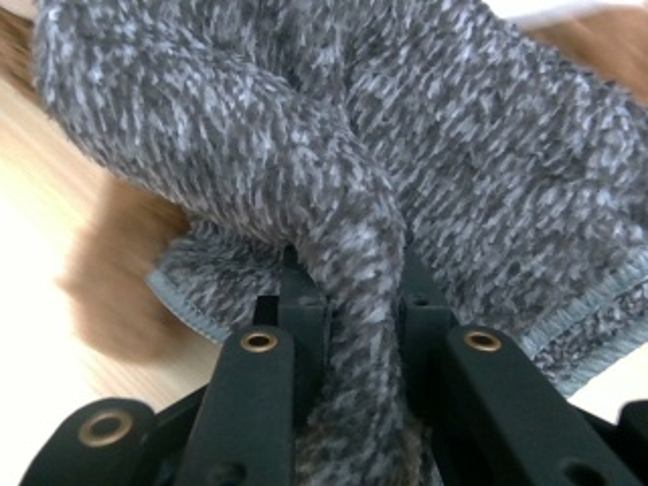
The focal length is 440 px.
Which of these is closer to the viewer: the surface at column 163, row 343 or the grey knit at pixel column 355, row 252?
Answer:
the grey knit at pixel column 355, row 252
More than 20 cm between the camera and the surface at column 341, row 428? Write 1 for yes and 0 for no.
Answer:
0
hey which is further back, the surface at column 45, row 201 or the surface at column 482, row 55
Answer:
the surface at column 45, row 201
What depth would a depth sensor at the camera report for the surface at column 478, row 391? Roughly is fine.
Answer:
6 cm
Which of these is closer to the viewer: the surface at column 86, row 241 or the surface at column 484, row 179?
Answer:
the surface at column 484, row 179
